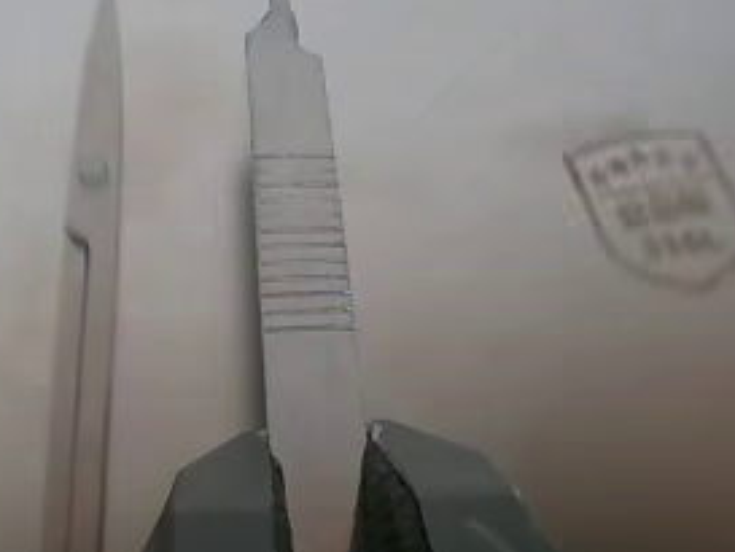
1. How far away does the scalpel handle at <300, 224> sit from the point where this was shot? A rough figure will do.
~0.11 meters
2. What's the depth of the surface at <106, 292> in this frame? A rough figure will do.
~0.12 meters
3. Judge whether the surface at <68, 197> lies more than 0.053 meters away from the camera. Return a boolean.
true
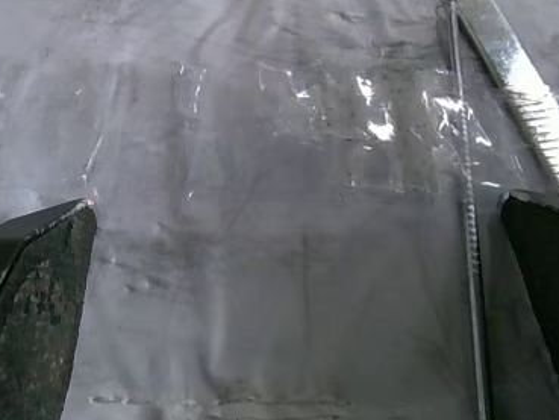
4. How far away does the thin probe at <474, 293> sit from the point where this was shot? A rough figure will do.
~0.10 meters
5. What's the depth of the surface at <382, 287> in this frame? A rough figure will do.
~0.10 meters
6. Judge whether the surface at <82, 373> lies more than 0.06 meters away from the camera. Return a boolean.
true
